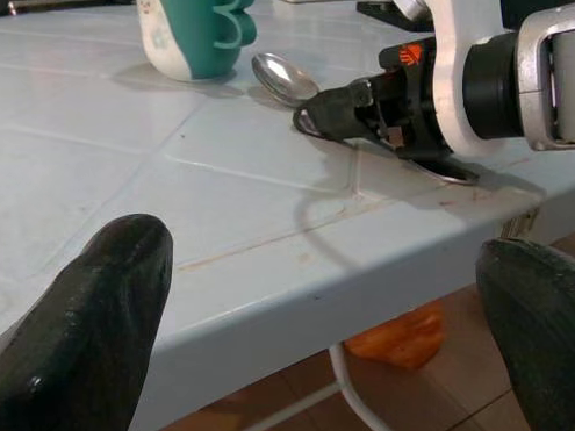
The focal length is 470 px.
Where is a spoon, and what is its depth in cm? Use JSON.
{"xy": [290, 85], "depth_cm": 33.1}
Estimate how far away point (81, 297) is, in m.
0.067
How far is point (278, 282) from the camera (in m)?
0.179
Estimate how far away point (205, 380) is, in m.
0.167
